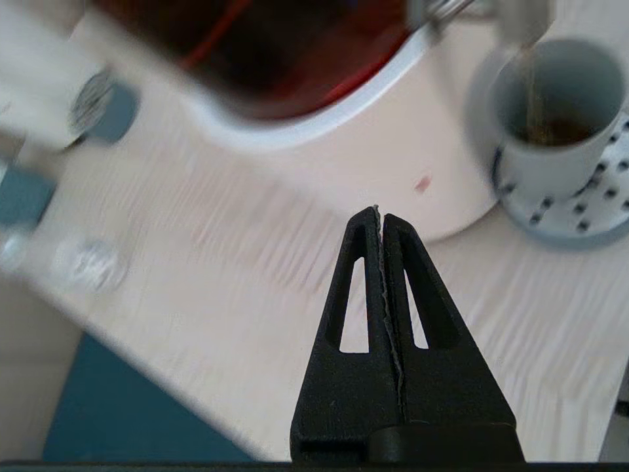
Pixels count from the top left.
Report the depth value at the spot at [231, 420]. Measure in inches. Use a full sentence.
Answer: The spot at [231, 420] lies at roughly 19.6 in from the camera.
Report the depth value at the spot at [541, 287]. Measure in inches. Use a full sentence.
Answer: The spot at [541, 287] lies at roughly 14.2 in from the camera.
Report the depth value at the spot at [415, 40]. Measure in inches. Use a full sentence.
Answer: The spot at [415, 40] lies at roughly 8.4 in from the camera.
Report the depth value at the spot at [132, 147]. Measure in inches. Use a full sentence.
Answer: The spot at [132, 147] lies at roughly 30.0 in from the camera.
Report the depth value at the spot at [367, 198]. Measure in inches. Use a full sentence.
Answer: The spot at [367, 198] lies at roughly 12.2 in from the camera.
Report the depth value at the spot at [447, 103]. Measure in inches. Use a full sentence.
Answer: The spot at [447, 103] lies at roughly 9.9 in from the camera.
